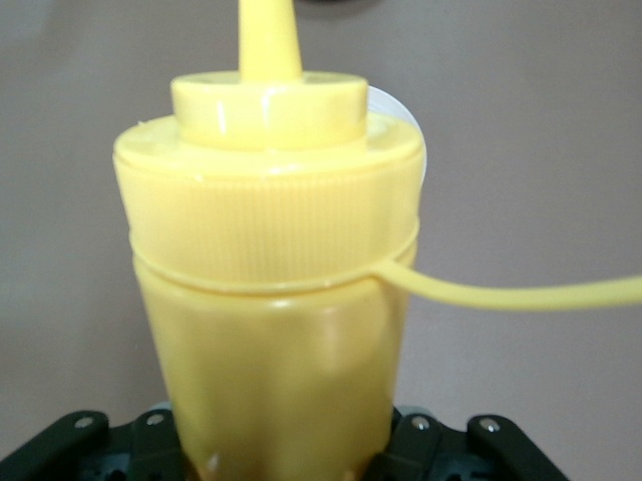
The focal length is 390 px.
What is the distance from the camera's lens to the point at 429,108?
1.485ft

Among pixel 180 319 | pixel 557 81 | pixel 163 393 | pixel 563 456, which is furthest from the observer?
pixel 557 81

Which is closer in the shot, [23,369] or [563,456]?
[563,456]

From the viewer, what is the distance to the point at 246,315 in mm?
75

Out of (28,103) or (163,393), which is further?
(28,103)

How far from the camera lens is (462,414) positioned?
14.44 inches

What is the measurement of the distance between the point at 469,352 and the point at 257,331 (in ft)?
1.16

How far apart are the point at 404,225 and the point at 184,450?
0.772 ft

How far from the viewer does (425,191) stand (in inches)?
16.82

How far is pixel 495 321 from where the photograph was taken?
1.263 feet

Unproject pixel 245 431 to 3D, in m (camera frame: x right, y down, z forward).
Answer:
(-0.018, 0.043, 0.088)

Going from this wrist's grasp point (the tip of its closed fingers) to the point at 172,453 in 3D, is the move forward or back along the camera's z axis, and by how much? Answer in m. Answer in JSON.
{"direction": "back", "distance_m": 0.071}

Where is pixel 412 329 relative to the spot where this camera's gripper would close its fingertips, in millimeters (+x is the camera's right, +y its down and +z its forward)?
(101, 28, 228)

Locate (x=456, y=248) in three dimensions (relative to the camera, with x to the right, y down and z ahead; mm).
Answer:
(140, 6, 407)

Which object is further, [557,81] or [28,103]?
[28,103]

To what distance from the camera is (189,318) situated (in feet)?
0.25

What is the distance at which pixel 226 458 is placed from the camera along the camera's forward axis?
0.305 feet

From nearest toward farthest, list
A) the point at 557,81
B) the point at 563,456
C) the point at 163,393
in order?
the point at 563,456
the point at 163,393
the point at 557,81

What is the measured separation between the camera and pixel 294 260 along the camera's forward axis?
72 millimetres

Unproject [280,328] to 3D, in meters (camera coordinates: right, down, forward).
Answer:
(-0.009, 0.017, 0.077)

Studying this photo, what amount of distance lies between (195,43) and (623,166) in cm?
53.9

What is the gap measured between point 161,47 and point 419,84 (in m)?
0.35

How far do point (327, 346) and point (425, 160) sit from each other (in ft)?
1.26

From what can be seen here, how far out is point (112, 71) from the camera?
0.52 m

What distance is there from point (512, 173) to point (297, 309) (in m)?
0.41

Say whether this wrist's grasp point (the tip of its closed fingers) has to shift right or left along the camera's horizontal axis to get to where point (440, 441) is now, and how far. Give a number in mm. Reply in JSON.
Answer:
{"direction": "right", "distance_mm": 43}

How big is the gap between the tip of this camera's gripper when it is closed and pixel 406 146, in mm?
210
